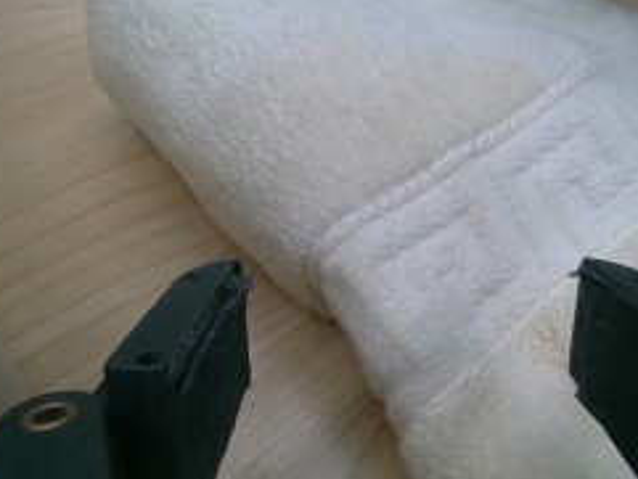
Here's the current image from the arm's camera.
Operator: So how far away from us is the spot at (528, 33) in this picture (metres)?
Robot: 0.169 m.
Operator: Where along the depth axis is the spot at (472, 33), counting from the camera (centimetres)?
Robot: 16.5 cm.
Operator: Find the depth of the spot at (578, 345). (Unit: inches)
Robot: 3.7 in.
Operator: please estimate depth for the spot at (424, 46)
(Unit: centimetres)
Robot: 15.7 cm.
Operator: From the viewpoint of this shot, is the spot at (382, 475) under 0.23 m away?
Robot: Yes.
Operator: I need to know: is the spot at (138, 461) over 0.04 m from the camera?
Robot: Yes.
